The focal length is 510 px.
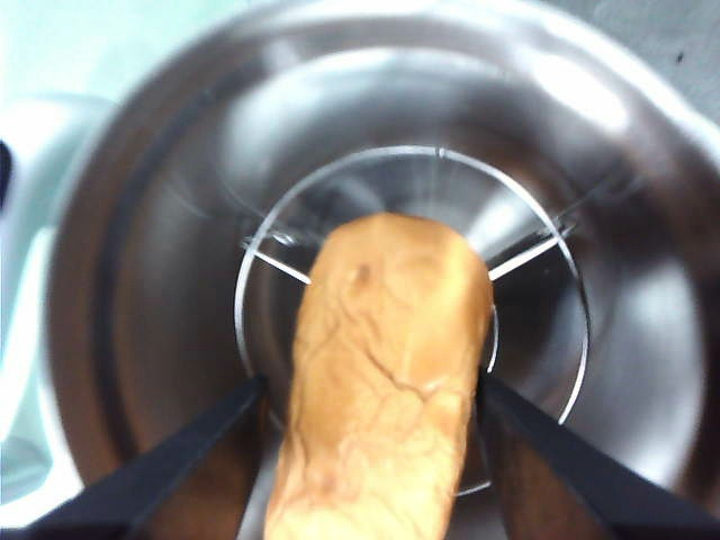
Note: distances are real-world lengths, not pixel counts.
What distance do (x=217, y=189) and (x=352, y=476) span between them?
9.3 cm

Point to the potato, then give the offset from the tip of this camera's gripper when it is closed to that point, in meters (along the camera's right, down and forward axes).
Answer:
(383, 372), offset (0.002, -0.008, -0.017)

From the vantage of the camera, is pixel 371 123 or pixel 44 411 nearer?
pixel 371 123

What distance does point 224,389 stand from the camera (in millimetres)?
167

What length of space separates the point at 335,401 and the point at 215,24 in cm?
9.9

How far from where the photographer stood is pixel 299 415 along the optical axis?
0.110 metres

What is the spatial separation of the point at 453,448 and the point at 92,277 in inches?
4.00

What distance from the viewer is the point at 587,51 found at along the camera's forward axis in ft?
0.392

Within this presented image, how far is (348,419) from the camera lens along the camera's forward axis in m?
0.105

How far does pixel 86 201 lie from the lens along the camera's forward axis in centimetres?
13.0

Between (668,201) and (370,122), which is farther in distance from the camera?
(370,122)

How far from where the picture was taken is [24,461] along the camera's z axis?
178mm

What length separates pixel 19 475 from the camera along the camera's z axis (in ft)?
0.583

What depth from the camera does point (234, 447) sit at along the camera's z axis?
3.85 inches

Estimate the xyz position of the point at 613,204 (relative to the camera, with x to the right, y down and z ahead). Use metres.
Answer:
(0.065, -0.017, 0.135)

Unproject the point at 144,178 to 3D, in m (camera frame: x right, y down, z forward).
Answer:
(-0.061, -0.025, 0.139)

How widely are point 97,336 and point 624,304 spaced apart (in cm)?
14.4
